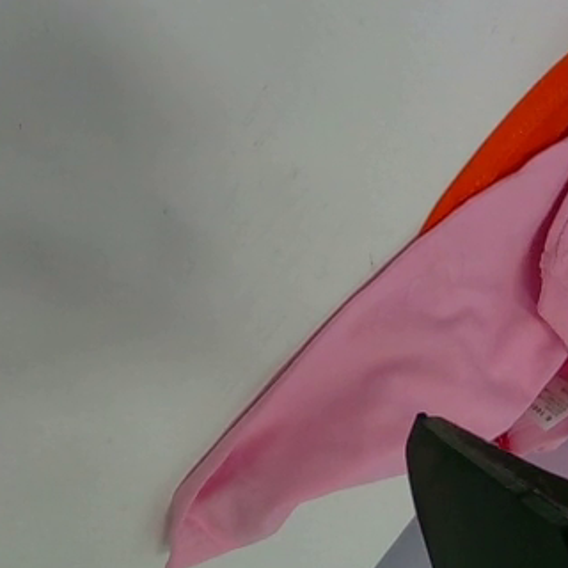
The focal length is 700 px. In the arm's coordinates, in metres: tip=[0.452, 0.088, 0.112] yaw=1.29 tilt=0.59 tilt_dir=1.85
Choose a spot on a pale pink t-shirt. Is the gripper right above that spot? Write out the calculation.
Pale pink t-shirt: at (520, 300)
Going straight down, the gripper lands at: (37, 247)
Gap right in the image ≈ 0.227 m
Gap up in the image ≈ -0.074 m
Image right, in the arm's axes = (cos(yaw), sin(yaw)) = (cos(1.29), sin(1.29)) = (0.277, 0.961)
Image up, in the arm's axes = (-sin(yaw), cos(yaw)) = (-0.961, 0.277)
Move = gap right * image right + gap up * image up = 0.227 * (0.277, 0.961) + (-0.074) * (-0.961, 0.277) = (0.134, 0.198) m
Target = tip + move = (0.452, 0.088) + (0.134, 0.198) = (0.586, 0.286) m
Distance to move = sqrt(0.134^2 + 0.198^2) = 0.239 m
Lined up (within 0.02 m)? 0.239 >= 0.02, so no
